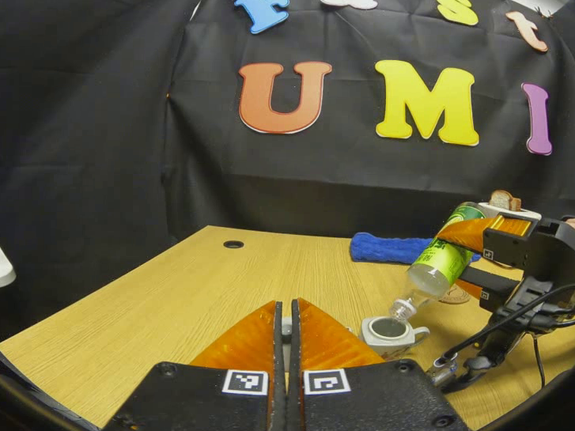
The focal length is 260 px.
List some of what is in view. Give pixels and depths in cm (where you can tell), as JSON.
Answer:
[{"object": "blue cloth", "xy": [387, 248], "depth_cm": 61.5}, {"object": "black cable", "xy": [522, 319]}, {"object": "wooden table", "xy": [158, 311], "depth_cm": 31.2}, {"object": "white teapot", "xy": [389, 334], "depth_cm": 22.7}, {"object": "clear water bottle", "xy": [439, 264]}]

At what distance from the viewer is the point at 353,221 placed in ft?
2.499

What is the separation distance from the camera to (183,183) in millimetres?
857

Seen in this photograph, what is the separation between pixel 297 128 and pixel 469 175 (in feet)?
1.920

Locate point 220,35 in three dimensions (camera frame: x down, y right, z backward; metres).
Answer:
(-0.816, -0.272, -0.748)

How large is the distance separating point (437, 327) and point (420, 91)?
75.0 cm

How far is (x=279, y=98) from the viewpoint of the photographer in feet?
2.488

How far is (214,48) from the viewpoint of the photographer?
0.756 m

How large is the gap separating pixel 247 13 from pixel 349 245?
1.102 meters

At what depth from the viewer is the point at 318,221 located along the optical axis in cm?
78.7

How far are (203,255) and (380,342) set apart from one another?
1.501 ft

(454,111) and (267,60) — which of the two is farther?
(267,60)

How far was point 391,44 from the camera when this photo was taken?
62.6 cm

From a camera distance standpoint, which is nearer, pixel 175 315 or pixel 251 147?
pixel 175 315

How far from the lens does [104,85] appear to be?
1.782 ft

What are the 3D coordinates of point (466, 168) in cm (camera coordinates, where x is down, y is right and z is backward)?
(-15.9, 56.8, -64.2)

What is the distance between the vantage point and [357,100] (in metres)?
0.700

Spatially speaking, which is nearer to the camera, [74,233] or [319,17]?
[74,233]
